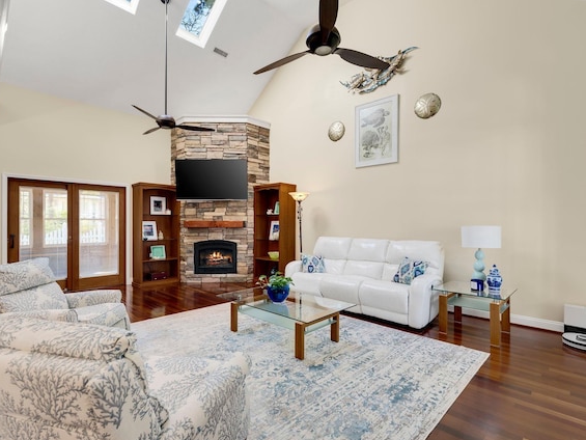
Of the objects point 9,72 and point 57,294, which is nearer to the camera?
point 57,294

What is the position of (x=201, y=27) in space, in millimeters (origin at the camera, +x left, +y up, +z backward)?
(1604, 3376, -5416)

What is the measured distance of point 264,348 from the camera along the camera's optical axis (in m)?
2.95

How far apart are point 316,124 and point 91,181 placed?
4214 mm

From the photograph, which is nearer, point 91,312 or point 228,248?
point 91,312

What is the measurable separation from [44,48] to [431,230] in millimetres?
6117

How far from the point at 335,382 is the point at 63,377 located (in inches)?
76.7

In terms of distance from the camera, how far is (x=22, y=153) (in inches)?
190

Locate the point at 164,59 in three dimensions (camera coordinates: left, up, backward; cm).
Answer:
(222, 276, -532)

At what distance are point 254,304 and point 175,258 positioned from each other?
359 centimetres

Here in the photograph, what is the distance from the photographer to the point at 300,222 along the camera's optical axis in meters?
5.71

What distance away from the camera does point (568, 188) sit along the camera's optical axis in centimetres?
336

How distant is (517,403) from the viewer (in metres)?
2.10

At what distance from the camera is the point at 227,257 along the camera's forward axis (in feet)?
20.9

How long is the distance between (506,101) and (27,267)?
528cm

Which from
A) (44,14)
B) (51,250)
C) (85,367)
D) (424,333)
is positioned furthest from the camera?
(51,250)

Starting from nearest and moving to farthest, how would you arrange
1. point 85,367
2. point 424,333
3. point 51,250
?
point 85,367 → point 424,333 → point 51,250

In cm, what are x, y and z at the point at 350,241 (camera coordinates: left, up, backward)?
(-90, -34, -487)

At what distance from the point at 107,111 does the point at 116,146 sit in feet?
2.11

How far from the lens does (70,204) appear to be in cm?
538

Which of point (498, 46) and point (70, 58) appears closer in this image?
point (498, 46)

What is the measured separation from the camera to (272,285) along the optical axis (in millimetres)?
3173

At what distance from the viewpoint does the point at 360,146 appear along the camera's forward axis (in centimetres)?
510
